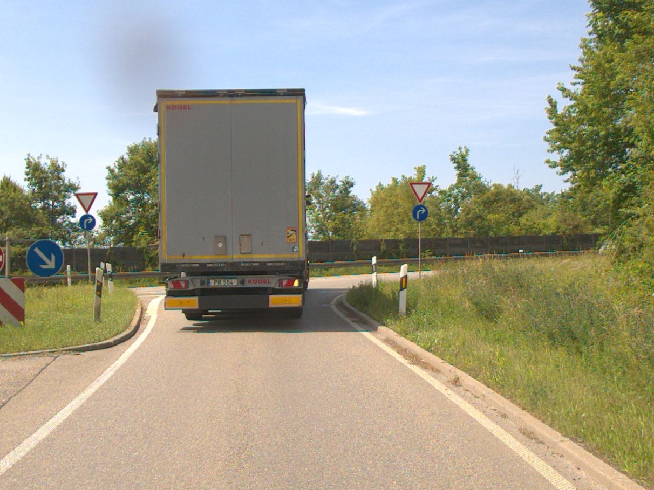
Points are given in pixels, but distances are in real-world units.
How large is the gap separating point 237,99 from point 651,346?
26.1 ft

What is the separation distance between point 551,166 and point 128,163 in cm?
3469

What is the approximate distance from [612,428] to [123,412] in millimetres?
4109

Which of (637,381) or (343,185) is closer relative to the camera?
(637,381)

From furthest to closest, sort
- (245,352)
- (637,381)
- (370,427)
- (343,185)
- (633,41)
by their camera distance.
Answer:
(343,185) > (633,41) > (245,352) > (637,381) > (370,427)

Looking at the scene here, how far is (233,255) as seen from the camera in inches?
579

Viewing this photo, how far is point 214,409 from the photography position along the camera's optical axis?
25.7 ft

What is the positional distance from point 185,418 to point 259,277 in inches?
431

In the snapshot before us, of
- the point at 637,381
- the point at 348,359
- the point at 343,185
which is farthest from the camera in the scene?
the point at 343,185

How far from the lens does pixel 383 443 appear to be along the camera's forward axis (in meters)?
6.55

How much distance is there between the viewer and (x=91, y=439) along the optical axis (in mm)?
6701

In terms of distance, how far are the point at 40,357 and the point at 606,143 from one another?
24651mm

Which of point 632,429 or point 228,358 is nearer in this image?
point 632,429

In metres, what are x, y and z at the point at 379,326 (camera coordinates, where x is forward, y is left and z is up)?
(15.13, -0.90, -1.34)

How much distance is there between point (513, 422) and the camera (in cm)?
733

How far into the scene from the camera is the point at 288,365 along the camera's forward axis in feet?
35.4

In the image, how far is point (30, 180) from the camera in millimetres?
55135

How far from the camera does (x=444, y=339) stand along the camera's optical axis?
1160 centimetres

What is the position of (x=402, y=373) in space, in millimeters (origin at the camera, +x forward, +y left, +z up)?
(10050, -866, -1407)

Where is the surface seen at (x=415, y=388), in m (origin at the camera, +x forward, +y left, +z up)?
(8.90, -0.90, -1.40)

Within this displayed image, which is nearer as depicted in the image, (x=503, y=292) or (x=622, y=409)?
(x=622, y=409)

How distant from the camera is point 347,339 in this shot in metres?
13.6

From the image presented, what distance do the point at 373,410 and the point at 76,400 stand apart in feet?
9.42
